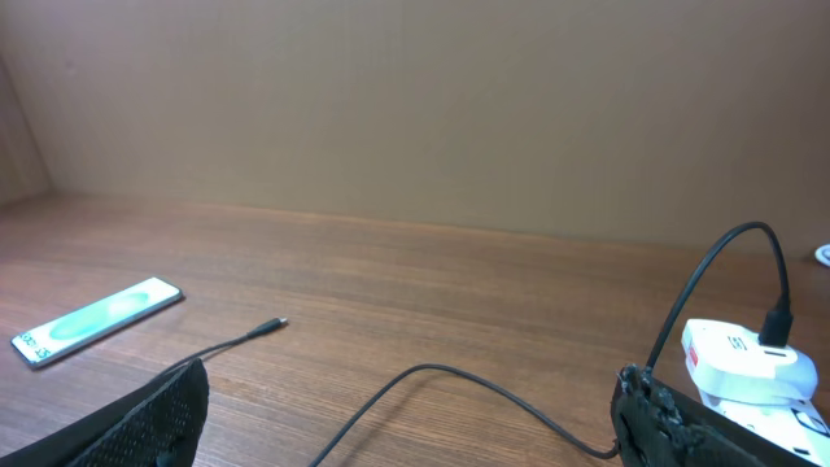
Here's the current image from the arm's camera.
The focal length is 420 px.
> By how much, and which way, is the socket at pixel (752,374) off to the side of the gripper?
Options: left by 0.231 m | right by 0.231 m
right by 0.231 m
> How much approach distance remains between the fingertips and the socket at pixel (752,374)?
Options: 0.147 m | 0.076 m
0.147 m
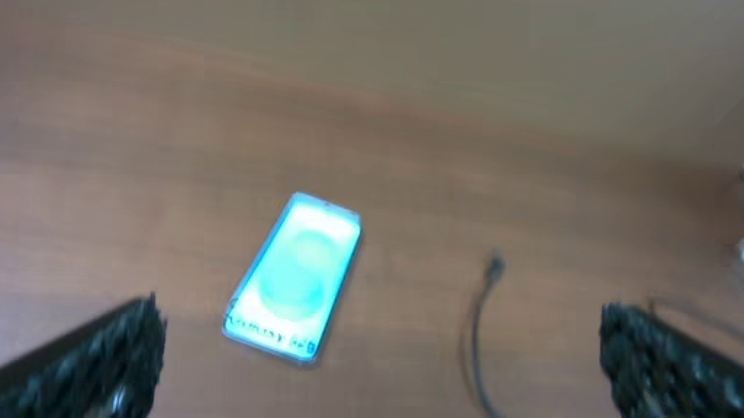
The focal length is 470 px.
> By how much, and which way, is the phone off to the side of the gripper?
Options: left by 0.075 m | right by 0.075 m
left by 0.075 m
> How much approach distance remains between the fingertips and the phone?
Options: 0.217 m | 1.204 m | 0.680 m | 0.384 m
0.217 m
